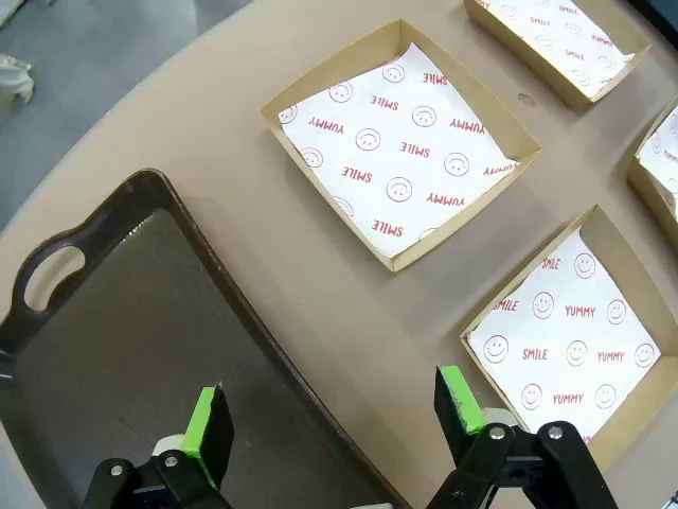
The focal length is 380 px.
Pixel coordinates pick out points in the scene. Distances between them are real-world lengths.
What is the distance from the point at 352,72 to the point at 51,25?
4.811 feet

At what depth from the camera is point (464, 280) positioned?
0.24 m

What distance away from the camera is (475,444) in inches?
3.37

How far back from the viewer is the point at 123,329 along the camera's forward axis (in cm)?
25.8

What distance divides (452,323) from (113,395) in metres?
0.26

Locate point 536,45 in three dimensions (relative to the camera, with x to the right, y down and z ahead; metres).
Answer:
(0.168, -0.181, 0.259)

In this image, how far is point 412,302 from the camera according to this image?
0.24m

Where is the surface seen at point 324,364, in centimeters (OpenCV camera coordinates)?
(-0.9, 6.8, 24.2)

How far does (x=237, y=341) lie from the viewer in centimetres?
24.6

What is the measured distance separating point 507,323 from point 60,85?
1270mm

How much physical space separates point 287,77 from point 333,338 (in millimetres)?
202

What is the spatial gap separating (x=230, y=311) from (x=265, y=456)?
10.2 cm

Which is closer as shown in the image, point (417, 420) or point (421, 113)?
point (417, 420)

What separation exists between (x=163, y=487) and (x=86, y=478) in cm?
26.7

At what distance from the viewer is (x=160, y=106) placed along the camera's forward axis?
0.29 m

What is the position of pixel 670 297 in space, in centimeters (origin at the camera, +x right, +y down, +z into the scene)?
(26.2, 3.0, 22.1)

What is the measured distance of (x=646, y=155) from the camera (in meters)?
0.22

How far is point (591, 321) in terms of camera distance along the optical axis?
227 mm

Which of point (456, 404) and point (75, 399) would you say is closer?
point (456, 404)

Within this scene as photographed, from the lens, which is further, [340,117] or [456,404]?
[340,117]

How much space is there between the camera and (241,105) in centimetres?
28.0
